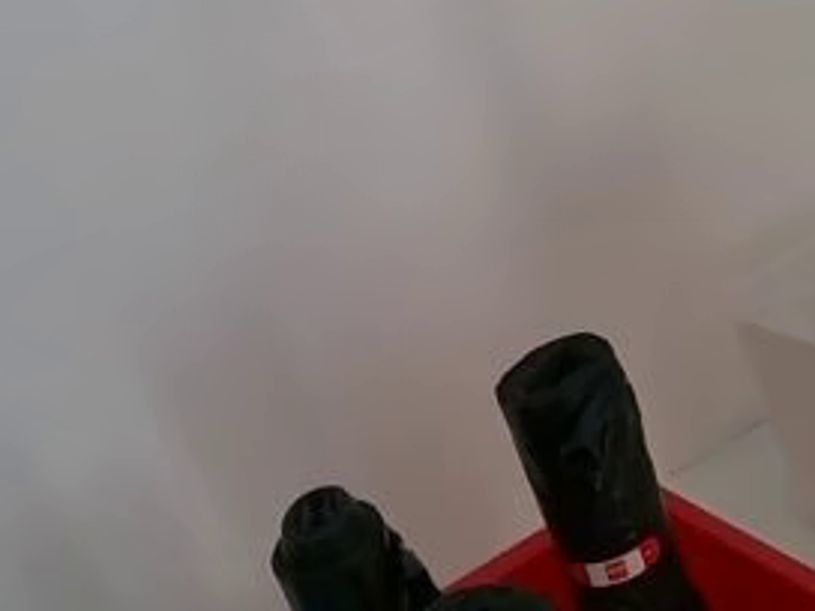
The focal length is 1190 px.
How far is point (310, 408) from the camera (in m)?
0.525
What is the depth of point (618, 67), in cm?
57.3
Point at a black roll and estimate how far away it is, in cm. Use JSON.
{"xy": [567, 396], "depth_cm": 39.2}
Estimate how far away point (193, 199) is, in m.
0.486
